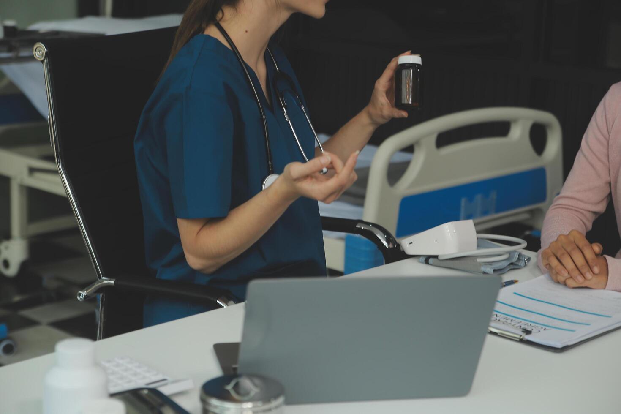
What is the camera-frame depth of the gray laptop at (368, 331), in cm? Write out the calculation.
Edge pixels: (240, 342), (485, 338)
Real span across the line of sight: about 29.8 cm
Apparent span = sqrt((485 - 240)^2 + (342 - 338)^2) = 245 px
Focal length: about 1570 px
Distance = focal length * real span / apparent span = 1570 * 29.8 / 245 = 191.0 cm
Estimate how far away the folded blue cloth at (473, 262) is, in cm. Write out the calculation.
Edge pixels: (419, 261), (530, 257)
Real span across the line of sight: about 16.8 cm
Apparent span = sqrt((530 - 419)^2 + (261 - 257)^2) = 111 px
Distance = focal length * real span / apparent span = 1570 * 16.8 / 111 = 237.6 cm
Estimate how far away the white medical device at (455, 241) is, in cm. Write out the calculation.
Edge pixels: (405, 238), (525, 247)
Real span across the line of sight: about 18.2 cm
Apparent span = sqrt((525 - 405)^2 + (247 - 238)^2) = 120 px
Distance = focal length * real span / apparent span = 1570 * 18.2 / 120 = 238.1 cm
